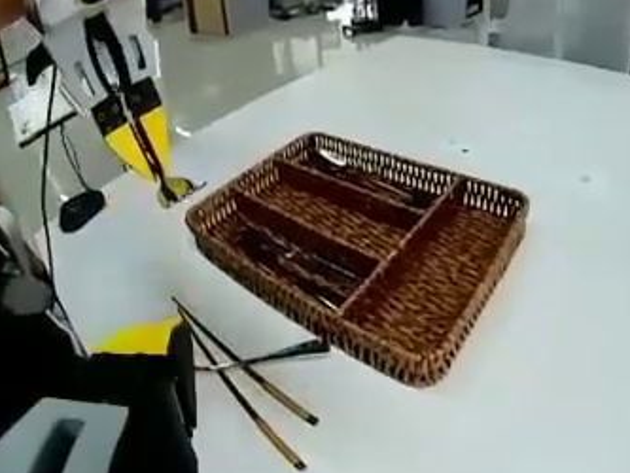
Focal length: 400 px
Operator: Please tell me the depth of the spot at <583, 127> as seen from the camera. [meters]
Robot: approximately 0.599 m
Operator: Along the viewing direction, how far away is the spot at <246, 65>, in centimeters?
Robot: approximately 377.3 cm
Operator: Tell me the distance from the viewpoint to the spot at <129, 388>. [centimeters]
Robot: approximately 8.6 cm
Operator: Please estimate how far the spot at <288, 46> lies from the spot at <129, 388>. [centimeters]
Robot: approximately 457.1 cm
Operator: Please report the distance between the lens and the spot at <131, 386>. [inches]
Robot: approximately 3.4 in
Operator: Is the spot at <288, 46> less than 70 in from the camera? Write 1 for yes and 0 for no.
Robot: 0
